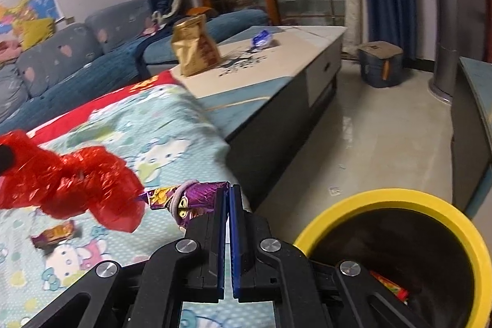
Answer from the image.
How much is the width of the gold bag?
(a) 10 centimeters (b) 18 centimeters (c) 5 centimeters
b
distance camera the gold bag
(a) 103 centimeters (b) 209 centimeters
a
